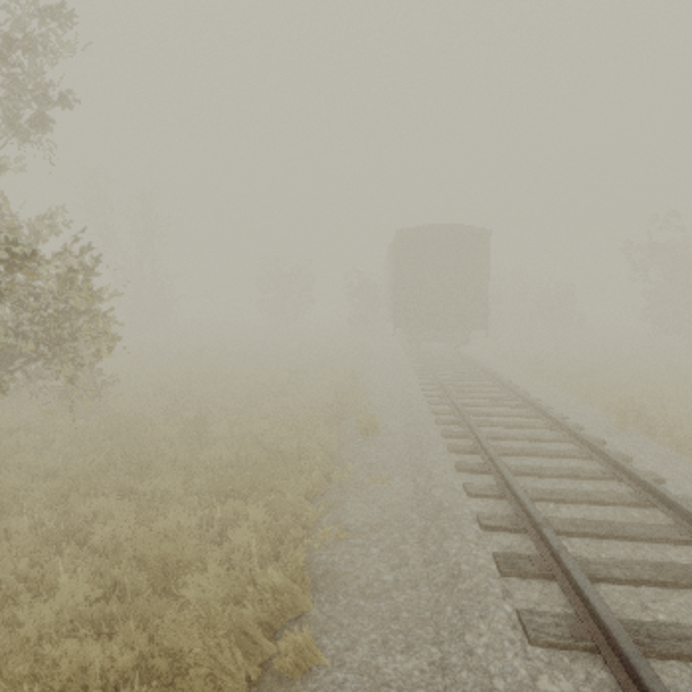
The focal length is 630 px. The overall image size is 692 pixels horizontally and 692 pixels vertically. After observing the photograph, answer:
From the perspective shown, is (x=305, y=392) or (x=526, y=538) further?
(x=305, y=392)

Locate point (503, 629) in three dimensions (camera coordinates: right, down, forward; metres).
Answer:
(1.05, 1.95, 4.49)

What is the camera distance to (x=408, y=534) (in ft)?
21.6

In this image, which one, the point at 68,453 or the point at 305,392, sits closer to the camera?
the point at 68,453

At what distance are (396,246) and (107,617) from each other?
21.1 metres

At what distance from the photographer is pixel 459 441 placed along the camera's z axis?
1024cm

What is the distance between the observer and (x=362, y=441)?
10.9 meters

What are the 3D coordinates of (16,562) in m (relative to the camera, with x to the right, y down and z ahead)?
(-3.22, 2.12, 5.88)

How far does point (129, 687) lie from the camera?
409 cm

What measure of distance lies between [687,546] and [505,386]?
9.81 m

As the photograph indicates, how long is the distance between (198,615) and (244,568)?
55.1 inches

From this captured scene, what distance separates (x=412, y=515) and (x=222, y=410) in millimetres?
7767

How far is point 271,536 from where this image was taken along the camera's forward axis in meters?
7.00

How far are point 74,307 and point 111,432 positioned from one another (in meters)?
3.81

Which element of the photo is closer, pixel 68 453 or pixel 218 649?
pixel 218 649

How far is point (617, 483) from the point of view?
824 cm

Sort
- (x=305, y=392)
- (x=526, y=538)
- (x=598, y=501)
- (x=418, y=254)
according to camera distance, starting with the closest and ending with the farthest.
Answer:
1. (x=526, y=538)
2. (x=598, y=501)
3. (x=305, y=392)
4. (x=418, y=254)

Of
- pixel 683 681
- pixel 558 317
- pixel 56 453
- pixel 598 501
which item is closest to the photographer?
pixel 683 681

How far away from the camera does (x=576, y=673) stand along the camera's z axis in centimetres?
403

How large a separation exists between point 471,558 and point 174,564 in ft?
8.78

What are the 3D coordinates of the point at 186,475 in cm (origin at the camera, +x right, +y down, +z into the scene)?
(-236, 190, 909)
